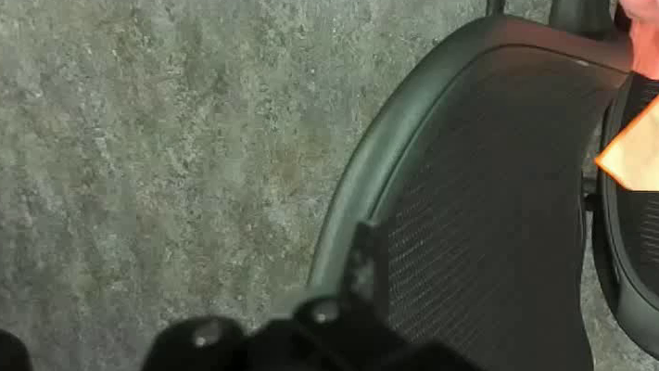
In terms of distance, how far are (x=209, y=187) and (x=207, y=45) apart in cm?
35.8

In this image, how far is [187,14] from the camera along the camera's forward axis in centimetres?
146.3

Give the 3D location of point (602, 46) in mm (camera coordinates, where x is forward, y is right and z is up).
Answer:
(469, 198, 101)

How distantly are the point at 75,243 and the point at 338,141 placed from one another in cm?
86.4

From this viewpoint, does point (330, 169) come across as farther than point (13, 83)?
No

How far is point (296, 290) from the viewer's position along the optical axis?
174.6cm

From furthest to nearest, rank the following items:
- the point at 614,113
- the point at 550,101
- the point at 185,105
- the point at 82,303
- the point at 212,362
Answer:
the point at 82,303
the point at 185,105
the point at 614,113
the point at 550,101
the point at 212,362

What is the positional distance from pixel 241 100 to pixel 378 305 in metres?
1.419

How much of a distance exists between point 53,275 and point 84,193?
0.348m

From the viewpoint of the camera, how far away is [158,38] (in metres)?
1.520

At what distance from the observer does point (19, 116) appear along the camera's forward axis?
70.20 inches

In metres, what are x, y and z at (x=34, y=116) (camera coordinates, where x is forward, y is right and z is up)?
(1.765, -0.700, 0.169)

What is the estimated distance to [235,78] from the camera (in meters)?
1.499

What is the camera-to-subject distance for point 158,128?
1642mm

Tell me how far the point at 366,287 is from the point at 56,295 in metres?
2.132

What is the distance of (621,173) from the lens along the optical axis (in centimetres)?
79.3

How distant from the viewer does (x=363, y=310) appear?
119 mm

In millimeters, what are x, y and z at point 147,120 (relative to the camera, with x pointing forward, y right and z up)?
(1641, -410, 152)

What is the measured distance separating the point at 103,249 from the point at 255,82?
0.726m

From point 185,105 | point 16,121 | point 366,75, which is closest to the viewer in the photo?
point 366,75

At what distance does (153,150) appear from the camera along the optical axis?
1.684 meters

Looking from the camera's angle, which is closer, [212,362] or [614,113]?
[212,362]

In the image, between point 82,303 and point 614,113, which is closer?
point 614,113
